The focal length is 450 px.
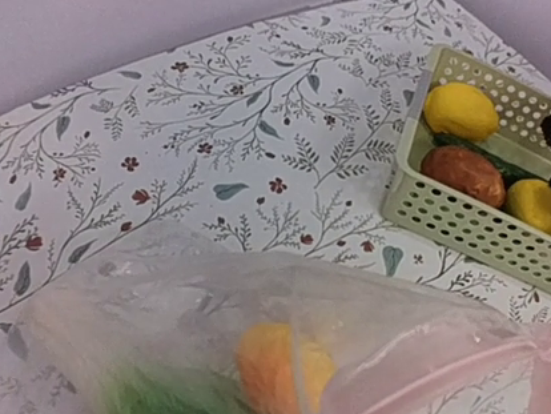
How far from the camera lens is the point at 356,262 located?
0.391 meters

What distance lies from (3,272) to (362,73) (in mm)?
446

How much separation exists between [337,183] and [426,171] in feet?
0.286

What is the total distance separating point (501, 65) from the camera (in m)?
0.599

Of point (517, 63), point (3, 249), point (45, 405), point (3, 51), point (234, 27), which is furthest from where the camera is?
point (517, 63)

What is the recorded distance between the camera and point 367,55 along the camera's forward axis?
554 mm

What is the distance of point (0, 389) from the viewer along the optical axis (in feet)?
0.954

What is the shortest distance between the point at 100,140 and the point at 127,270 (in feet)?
0.466

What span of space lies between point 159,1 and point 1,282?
338 mm

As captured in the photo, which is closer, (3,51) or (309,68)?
(3,51)

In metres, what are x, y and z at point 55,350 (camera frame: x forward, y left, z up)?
(0.316, 0.174, -0.110)

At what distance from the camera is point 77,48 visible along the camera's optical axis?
45.0 cm

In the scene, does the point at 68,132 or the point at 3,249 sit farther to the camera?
the point at 68,132

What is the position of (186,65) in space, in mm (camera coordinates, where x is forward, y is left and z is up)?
(498, 103, 161)

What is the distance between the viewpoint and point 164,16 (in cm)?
49.1

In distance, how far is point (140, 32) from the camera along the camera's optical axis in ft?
1.600

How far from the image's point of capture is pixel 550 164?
1.614 feet

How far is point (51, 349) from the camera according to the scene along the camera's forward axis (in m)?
0.316

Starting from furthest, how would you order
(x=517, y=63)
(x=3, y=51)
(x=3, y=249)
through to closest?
(x=517, y=63)
(x=3, y=51)
(x=3, y=249)

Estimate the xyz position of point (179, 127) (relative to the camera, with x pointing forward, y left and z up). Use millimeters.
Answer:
(447, 98, 80)

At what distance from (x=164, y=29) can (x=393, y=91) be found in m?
0.285

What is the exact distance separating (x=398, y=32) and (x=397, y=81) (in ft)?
0.373

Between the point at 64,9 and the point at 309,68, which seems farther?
the point at 309,68
